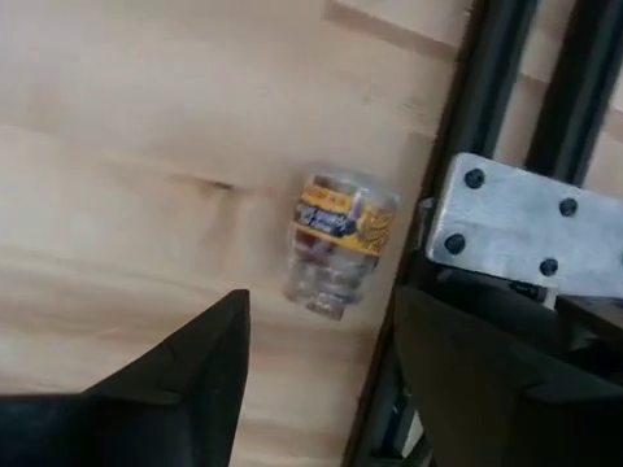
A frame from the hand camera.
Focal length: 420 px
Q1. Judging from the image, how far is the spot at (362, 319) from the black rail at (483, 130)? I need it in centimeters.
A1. 10.7 centimeters

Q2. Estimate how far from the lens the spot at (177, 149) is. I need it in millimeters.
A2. 181 millimeters

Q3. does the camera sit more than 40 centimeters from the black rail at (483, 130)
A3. nope

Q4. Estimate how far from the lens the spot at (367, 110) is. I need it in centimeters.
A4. 20.1 centimeters

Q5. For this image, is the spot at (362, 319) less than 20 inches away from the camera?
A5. yep

